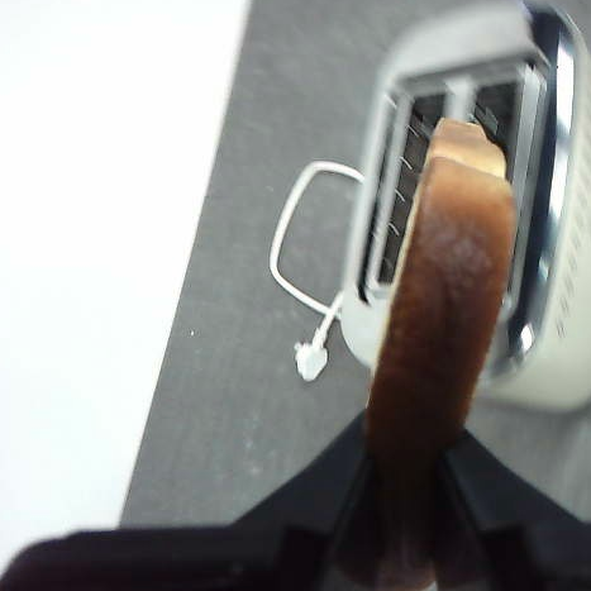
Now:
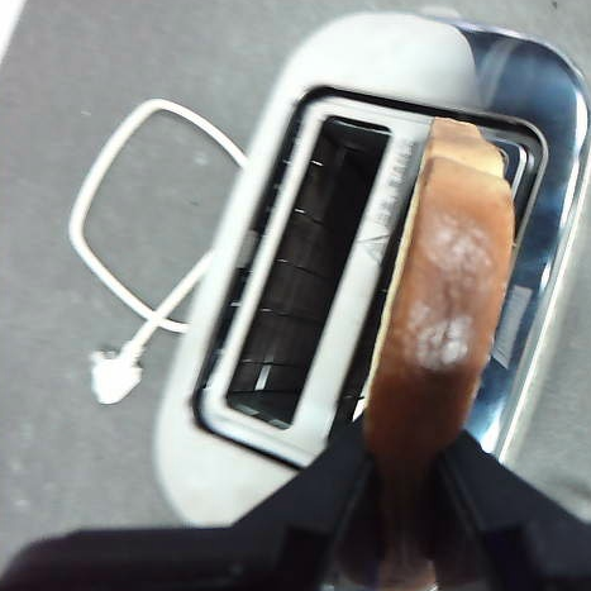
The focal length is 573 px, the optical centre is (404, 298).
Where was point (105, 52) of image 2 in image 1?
[278, 145]
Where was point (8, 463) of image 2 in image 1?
[244, 443]
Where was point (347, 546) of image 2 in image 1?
on the gripper
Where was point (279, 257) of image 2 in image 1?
[396, 192]
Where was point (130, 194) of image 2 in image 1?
[305, 233]
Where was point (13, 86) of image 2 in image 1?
[221, 186]
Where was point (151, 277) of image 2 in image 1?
[326, 286]
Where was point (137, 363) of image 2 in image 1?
[324, 346]
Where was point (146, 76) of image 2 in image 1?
[306, 152]
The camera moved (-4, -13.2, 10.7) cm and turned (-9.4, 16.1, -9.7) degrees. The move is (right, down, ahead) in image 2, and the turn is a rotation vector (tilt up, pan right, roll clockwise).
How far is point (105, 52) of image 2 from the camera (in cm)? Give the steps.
In image 1: (278, 145)
Lens distortion: small
Corrected for the turn = (278, 145) rotated by (9.4, -16.1, 9.7) degrees = (121, -23)
Parallax in y = -23 − 52 = -75 px
Pixels from centre = -23 − 298 = -321 px
Depth = (focal length × move down − pixels from centre × move ahead) ÷ parallax = (573 × (-13.2) − (-321) × 10.7) ÷ (-75) = (-7563.6 − (-3434.7)) ÷ (-75) = -4128.9 ÷ (-75) = 55.1 cm
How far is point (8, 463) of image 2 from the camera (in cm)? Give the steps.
In image 1: (244, 443)
Lens distortion: small
Corrected for the turn = (244, 443) rotated by (9.4, -16.1, 9.7) degrees = (40, 312)
Parallax in y = 312 − 463 = -151 px
Pixels from centre = 312 − 298 = 14 px
Depth = (focal length × move down − pixels from centre × move ahead) ÷ parallax = (573 × (-13.2) − 14 × 10.7) ÷ (-151) = (-7563.6 − 149.8) ÷ (-151) = -7713.4 ÷ (-151) = 51.1 cm
